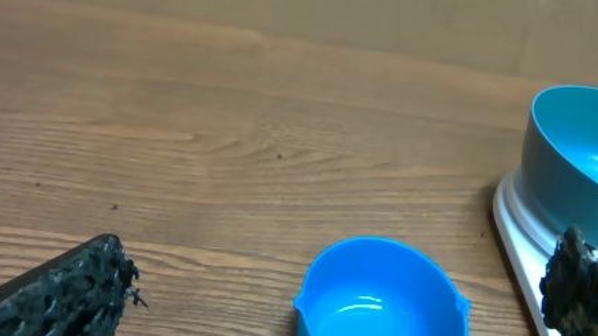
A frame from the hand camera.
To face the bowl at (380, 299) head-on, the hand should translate 2.1 centimeters right and 15.2 centimeters down.
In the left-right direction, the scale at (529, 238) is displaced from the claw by 13.2 centimeters right.
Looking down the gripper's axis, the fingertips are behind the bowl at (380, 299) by 11.7 centimeters.
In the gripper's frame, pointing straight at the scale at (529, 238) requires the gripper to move down.
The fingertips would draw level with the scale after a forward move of 17.3 centimeters.
